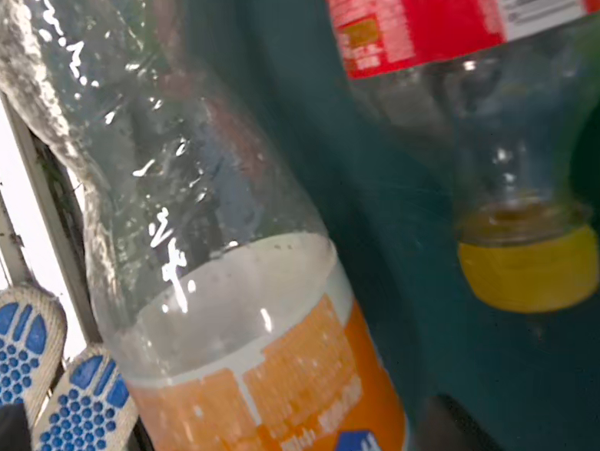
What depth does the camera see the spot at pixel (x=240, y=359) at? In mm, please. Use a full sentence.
The scene depth at the spot at pixel (x=240, y=359) is 113 mm.
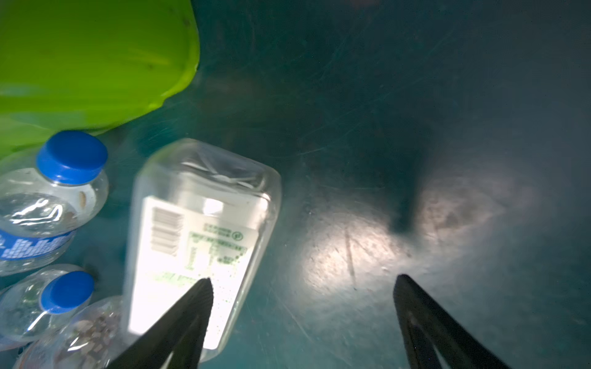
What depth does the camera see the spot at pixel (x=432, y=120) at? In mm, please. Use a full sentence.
The scene depth at the spot at pixel (x=432, y=120) is 101 mm.
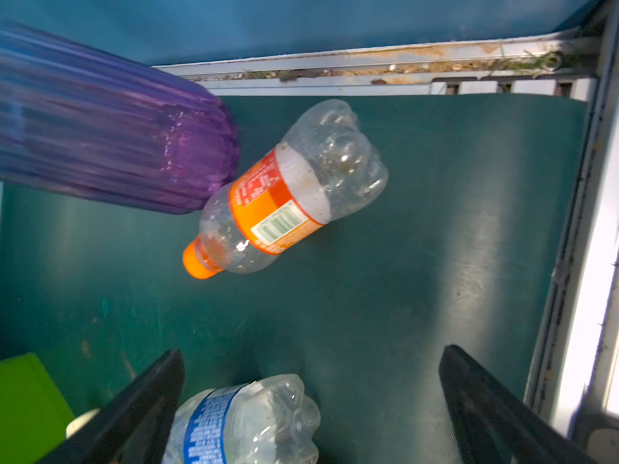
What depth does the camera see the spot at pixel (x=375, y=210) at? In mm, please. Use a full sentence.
The scene depth at the spot at pixel (x=375, y=210) is 185 mm.
